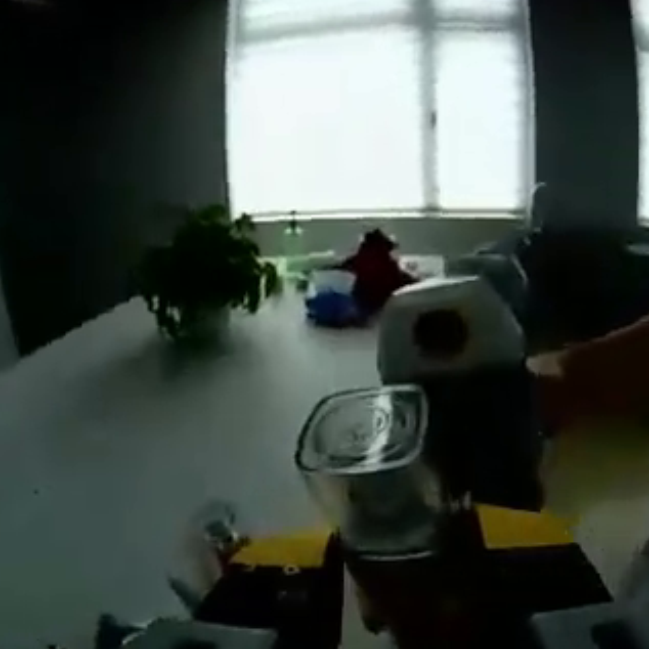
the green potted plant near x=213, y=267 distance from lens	38.2 inches
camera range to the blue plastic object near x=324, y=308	47.5 inches
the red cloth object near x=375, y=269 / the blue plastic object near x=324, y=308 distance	7.7 inches
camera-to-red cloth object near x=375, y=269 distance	50.2 inches
